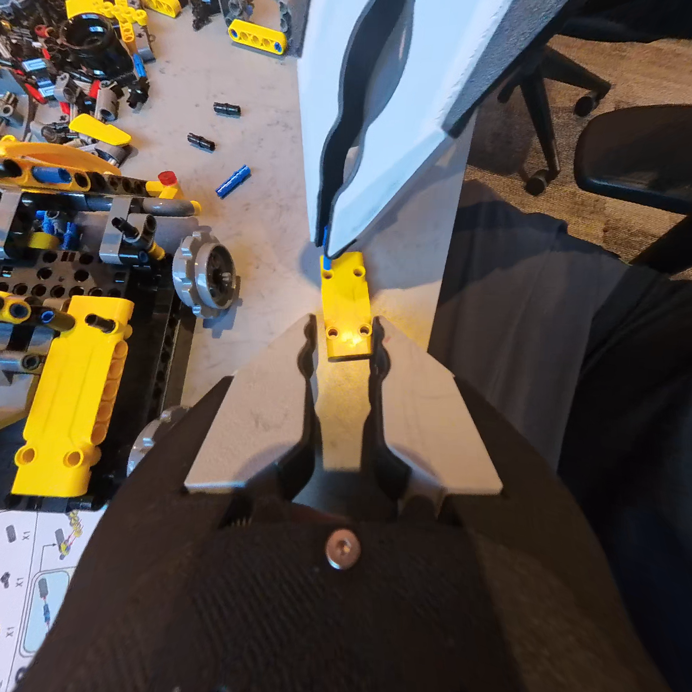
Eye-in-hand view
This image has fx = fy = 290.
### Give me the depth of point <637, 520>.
About 153 mm.

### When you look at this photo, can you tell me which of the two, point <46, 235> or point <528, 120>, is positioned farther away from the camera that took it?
Point <528, 120>.

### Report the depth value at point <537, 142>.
About 1008 mm.

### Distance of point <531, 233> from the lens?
About 266 mm.

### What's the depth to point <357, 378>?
About 149 mm.

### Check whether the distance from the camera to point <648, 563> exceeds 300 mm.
No.

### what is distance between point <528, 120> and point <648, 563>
About 1362 mm.

